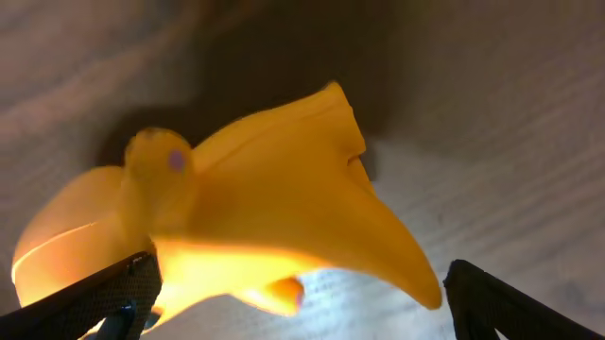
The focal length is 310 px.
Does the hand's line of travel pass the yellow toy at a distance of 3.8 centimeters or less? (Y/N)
Y

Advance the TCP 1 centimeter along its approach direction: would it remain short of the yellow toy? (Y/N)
Y

